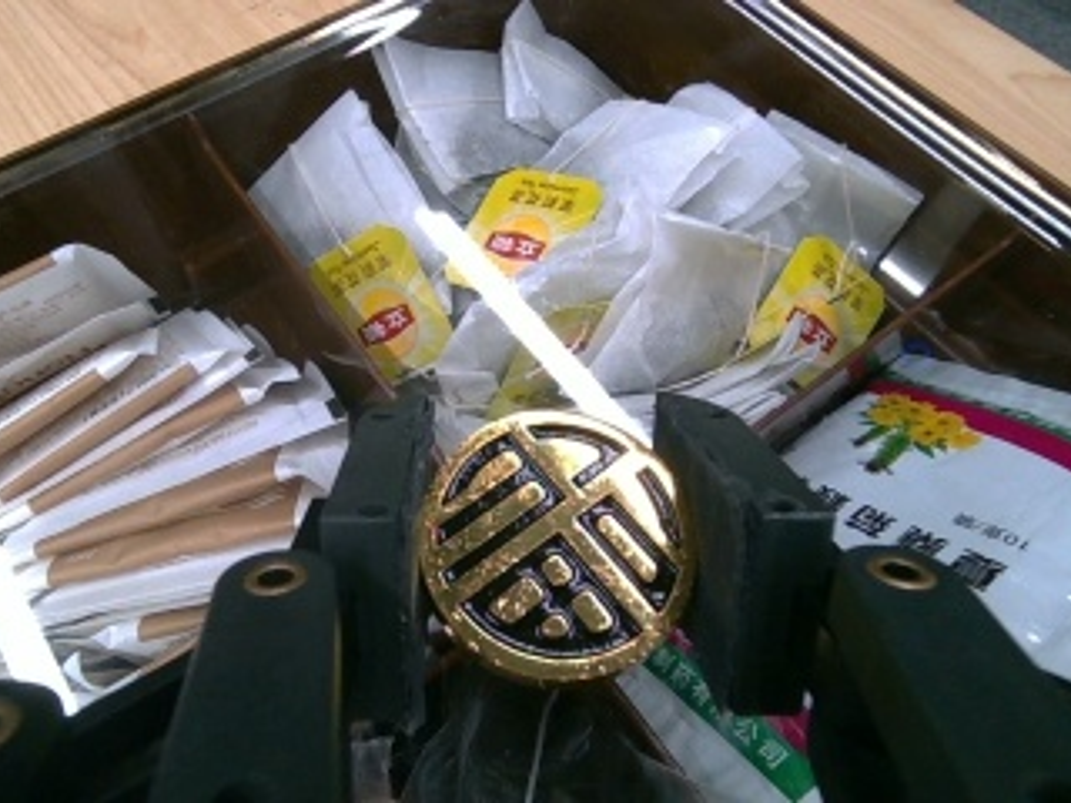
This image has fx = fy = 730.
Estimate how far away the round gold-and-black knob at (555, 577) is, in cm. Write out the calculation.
True size ≈ 3.0 cm
Edges: (555, 413), (555, 680)
Apparent size = 680 − 413 = 267 px
Distance = focal length × true size / apparent size = 730 × 3.0 / 267 = 8.2 cm
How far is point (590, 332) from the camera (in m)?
0.141
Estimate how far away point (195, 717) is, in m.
0.050
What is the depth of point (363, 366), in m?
0.136
